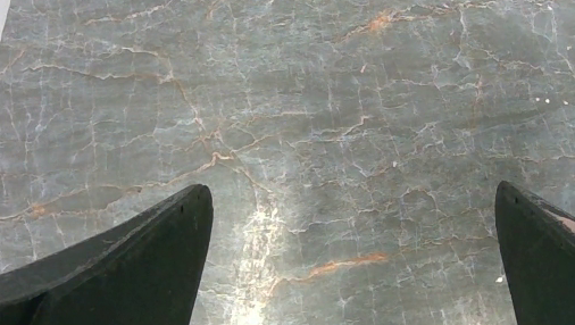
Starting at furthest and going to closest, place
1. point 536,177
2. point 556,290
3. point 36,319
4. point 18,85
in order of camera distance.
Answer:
point 18,85
point 536,177
point 556,290
point 36,319

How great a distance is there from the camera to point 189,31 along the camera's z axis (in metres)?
0.362

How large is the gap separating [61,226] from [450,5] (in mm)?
313

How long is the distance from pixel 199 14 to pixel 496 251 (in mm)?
269

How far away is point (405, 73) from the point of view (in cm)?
34.3

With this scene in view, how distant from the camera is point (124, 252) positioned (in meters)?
0.100

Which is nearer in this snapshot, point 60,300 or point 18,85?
point 60,300

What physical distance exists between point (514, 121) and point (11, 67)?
0.358 meters

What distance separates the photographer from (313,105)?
0.347 meters

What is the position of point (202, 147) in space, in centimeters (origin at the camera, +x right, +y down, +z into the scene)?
(-5.7, -1.1, 35.2)

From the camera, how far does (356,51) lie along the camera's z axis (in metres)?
0.348

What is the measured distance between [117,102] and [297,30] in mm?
136

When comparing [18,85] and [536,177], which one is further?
[18,85]

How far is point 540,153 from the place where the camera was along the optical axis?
328mm

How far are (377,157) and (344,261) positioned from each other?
0.245ft

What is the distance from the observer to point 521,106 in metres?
0.333

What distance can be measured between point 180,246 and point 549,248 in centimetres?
8.7

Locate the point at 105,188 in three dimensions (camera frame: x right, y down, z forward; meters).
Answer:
(-0.122, 0.017, 0.355)

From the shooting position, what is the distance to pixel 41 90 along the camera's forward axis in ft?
1.204

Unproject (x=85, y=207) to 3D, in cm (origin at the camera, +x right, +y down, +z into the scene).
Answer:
(-13.4, 3.0, 35.5)

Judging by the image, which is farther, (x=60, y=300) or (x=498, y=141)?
(x=498, y=141)

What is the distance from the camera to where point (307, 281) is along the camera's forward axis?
13.20 inches

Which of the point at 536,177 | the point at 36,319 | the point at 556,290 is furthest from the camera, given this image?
the point at 536,177
